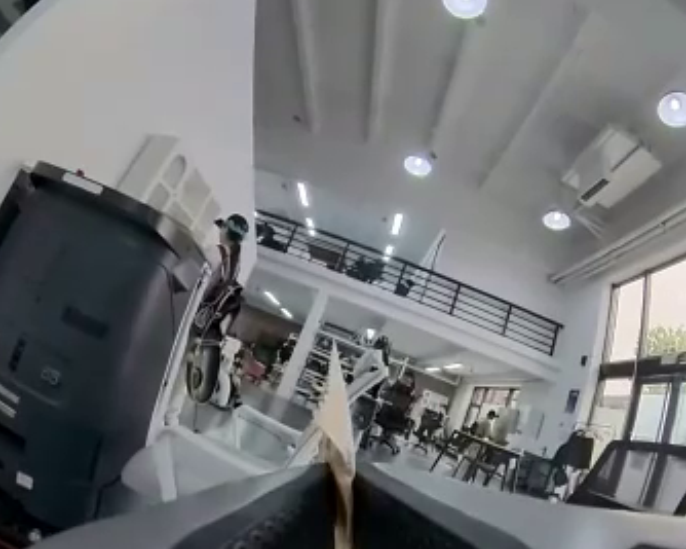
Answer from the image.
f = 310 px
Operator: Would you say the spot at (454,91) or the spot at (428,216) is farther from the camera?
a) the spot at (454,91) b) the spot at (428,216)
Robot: b)
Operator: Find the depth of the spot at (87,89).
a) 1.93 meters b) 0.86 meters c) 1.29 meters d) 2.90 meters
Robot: c)
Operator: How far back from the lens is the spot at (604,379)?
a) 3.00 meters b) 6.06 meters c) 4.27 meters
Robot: c)
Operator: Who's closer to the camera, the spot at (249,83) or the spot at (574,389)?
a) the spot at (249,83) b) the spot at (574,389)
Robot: a)
